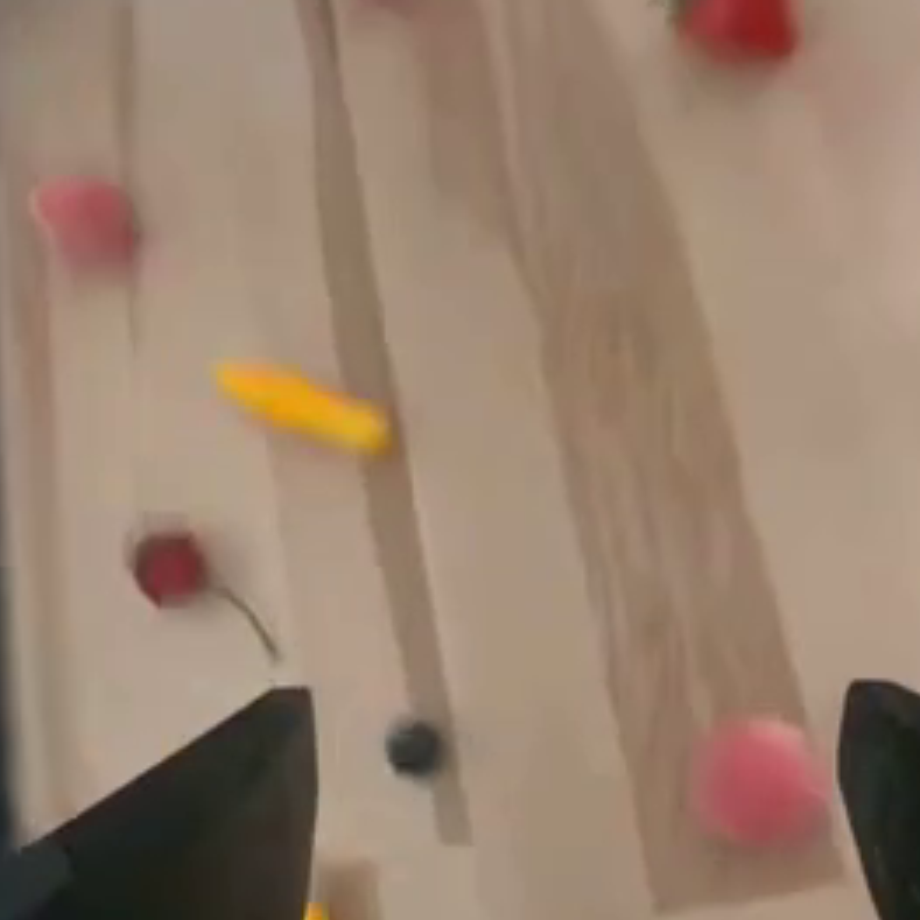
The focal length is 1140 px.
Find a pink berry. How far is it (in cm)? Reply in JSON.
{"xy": [757, 781], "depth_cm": 25.5}
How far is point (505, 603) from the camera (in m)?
0.310
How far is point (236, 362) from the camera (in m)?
0.358
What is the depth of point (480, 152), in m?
0.347
